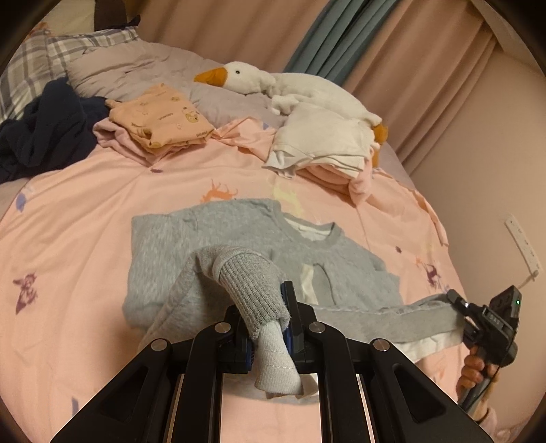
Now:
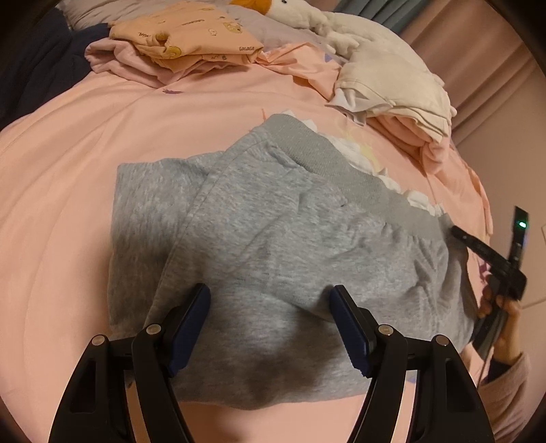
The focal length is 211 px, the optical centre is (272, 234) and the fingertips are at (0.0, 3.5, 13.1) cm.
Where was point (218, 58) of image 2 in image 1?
[184, 143]
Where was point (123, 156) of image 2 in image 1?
[134, 212]
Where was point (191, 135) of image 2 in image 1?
[169, 199]
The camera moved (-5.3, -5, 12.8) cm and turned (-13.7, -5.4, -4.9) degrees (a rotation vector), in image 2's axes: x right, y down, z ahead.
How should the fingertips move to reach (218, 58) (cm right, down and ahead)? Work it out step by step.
In image 1: (184, 143)
Lens distortion: too large to triangulate
Depth: about 18.6 cm
Right of the camera: about -6.6 cm
Down from the camera: about -21.8 cm
Offset = (right, down, depth) - fingertips = (-6.6, -21.8, 18.6) - (0.0, 3.5, 13.1) = (-6.6, -25.3, 5.5) cm
Between the fingers? no
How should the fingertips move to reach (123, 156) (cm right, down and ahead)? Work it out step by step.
In image 1: (134, 212)
Lens distortion: too large to triangulate
Depth: about 12.5 cm
Right of the camera: about -11.5 cm
Down from the camera: about -6.0 cm
Offset = (right, down, depth) - fingertips = (-11.5, -6.0, 12.5) - (0.0, 3.5, 13.1) = (-11.5, -9.5, -0.6) cm
Between the fingers? no
